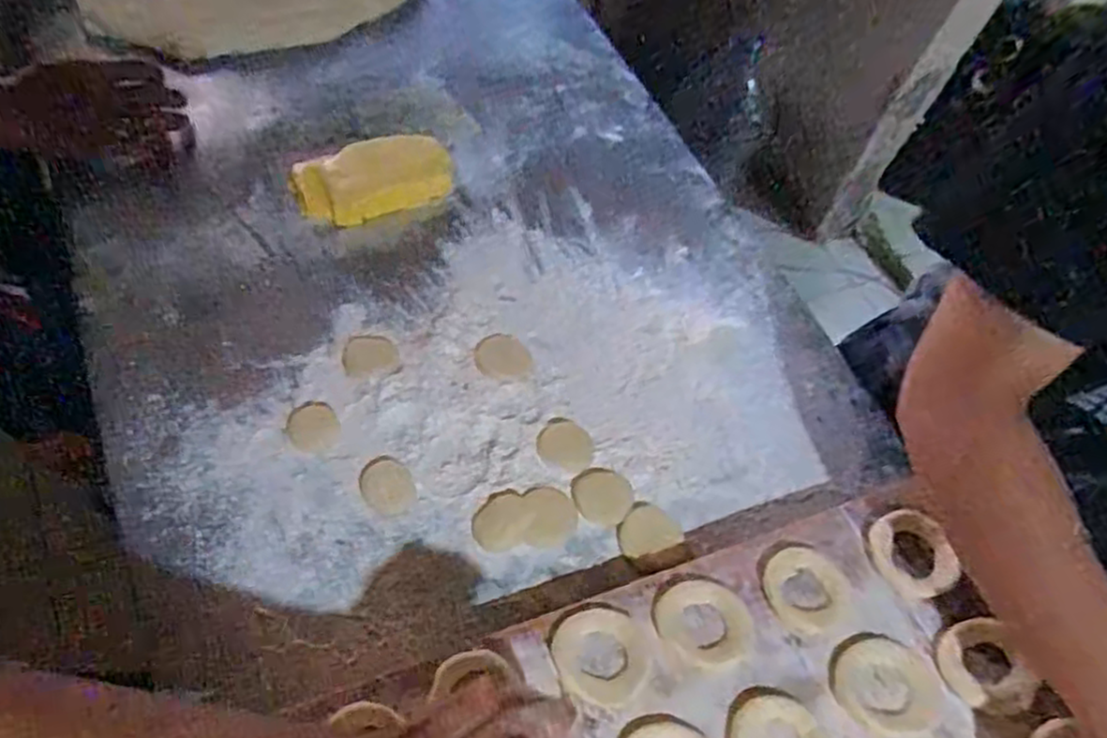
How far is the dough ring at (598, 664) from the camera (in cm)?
50.3
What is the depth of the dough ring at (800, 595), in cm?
53.0
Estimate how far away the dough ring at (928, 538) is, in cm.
54.7
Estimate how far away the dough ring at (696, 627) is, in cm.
51.5
